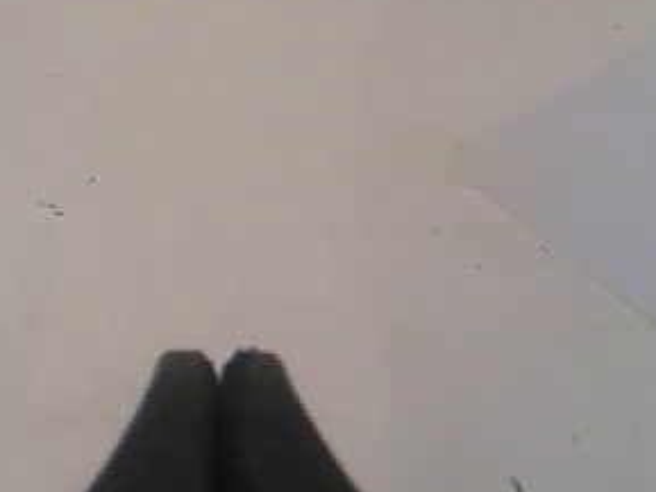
(1) Which lies at a shorter distance from the camera: pixel <559, 391> or pixel <348, 19>? Answer in a sentence.
Solution: When pixel <559, 391> and pixel <348, 19> are compared by distance to the camera, the closer is pixel <559, 391>.
(2) I need the actual distance from pixel <527, 48> to pixel <248, 388>, not the on-screen one. Use meters. Answer in a sentence.
Solution: The Euclidean distance from pixel <527, 48> to pixel <248, 388> measures 0.296 m.
(3) Depth estimate for pixel <348, 173>, please. Use meters. Answer in a sentence.
Solution: Pixel <348, 173> has a depth from the camera of 0.333 m.
(4) Which is the more distant of pixel <248, 388> and pixel <219, 348>? Answer in a sentence.
Solution: Seen from the camera, of pixel <248, 388> and pixel <219, 348> the further one is pixel <219, 348>.
(5) Does pixel <527, 48> lie farther from the camera than pixel <593, 461>?
Solution: Yes
(6) Measure the straight-line distance from pixel <219, 348> to pixel <348, 173>. Use meters. Answer in a sentence.
Solution: A straight line from pixel <219, 348> to pixel <348, 173> would be 0.076 m long.
